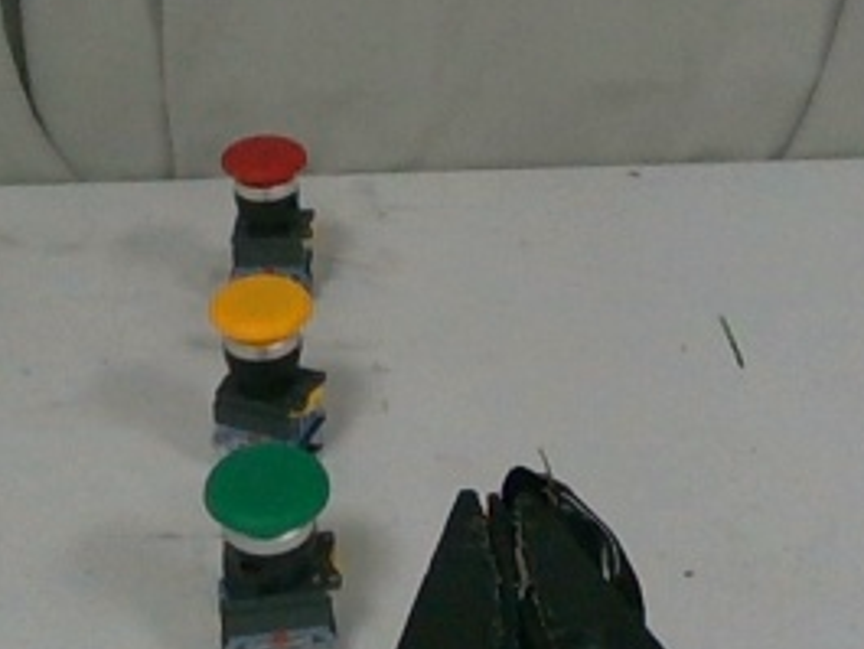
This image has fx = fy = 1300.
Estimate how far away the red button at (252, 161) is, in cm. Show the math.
Actual size ~ 3.6 cm
Edge pixels: (223, 161), (304, 161)
Apparent size = 304 - 223 = 81 px
Distance = focal length * actual size / apparent size = 1300 * 3.6 / 81 = 57.8 cm
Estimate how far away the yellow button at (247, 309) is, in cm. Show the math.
Actual size ~ 3.7 cm
Edge pixels: (210, 309), (311, 309)
Apparent size = 311 - 210 = 101 px
Distance = focal length * actual size / apparent size = 1300 * 3.7 / 101 = 47.6 cm
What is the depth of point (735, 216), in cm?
66.2
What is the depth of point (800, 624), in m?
0.440
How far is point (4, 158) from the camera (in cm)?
69.3
